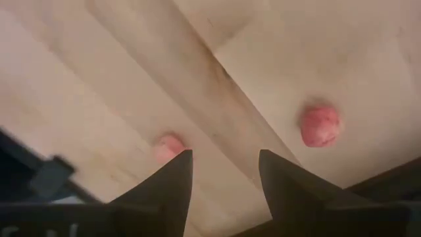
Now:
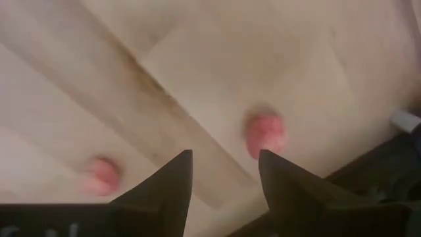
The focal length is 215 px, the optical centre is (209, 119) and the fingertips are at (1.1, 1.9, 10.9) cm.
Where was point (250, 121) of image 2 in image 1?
[307, 111]
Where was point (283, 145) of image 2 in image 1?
[337, 135]
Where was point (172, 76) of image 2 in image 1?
[239, 67]
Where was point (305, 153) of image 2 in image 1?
[360, 145]
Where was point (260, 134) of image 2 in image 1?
[315, 123]
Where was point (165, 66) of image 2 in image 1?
[235, 58]
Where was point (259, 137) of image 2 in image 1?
[314, 125]
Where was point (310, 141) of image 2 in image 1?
[367, 135]
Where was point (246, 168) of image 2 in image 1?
[296, 155]
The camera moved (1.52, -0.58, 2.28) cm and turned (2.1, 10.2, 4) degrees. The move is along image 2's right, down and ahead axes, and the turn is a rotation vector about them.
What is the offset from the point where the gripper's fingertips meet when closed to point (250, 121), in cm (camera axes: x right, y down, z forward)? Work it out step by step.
Same point in image 1: (307, 111)
Lens distortion: small
Corrected for the turn = (307, 111) rotated by (-2.1, -10.2, -4) degrees = (263, 114)
Disparity in x = 263 - 250 = 13 px
Pixels from centre = 263 - 209 = 54 px
Depth = (focal length × move right - pixels from centre × move ahead) / disparity = (215 × 1.52 - 54 × 2.28) / 13 = (326.8 - 123.12) / 13 = 203.68 / 13 = 15.7 cm
Right of the camera = (x - centre x) × depth / focal length = (250 - 209) × 15.7 / 215 = 3.0 cm
Down from the camera = (y - centre y) × depth / focal length = (121 - 119) × 15.7 / 215 = 0.1 cm
From the fingertips = (right, down, depth) - fingertips = (3.0, 0.1, 15.7) - (1.1, 1.9, 10.9) = (1.9, -1.8, 4.8) cm
Would the fingertips close on that exact spot? no
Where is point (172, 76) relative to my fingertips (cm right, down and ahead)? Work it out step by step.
Same point in image 1: (239, 67)
Lens distortion: small
Corrected for the turn = (239, 67) rotated by (-2.1, -10.2, -4) degrees = (197, 75)
Disparity in x = 197 - 172 = 25 px
Pixels from centre = 197 - 209 = -12 px
Depth = (focal length × move right - pixels from centre × move ahead) / disparity = (215 × 1.52 - (-12) × 2.28) / 25 = (326.8 - (-27.36)) / 25 = 354.16 / 25 = 14.2 cm
Right of the camera = (x - centre x) × depth / focal length = (172 - 209) × 14.2 / 215 = -2.4 cm
Down from the camera = (y - centre y) × depth / focal length = (76 - 119) × 14.2 / 215 = -2.8 cm
From the fingertips = (right, down, depth) - fingertips = (-2.4, -2.8, 14.2) - (1.1, 1.9, 10.9) = (-3.5, -4.7, 3.3) cm
Would the fingertips close on that exact spot? no
